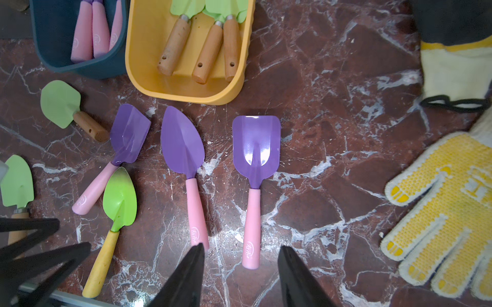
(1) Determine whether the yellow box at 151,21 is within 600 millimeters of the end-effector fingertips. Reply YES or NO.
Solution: YES
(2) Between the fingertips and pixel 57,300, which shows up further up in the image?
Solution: the fingertips
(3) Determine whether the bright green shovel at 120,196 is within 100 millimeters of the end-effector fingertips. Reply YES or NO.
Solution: NO
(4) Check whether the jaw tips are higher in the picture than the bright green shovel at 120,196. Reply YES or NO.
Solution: NO
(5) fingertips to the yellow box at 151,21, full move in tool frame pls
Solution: 135 millimeters left, then 138 millimeters up, then 249 millimeters forward
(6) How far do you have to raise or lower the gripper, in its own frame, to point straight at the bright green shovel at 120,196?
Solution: 115 millimeters down
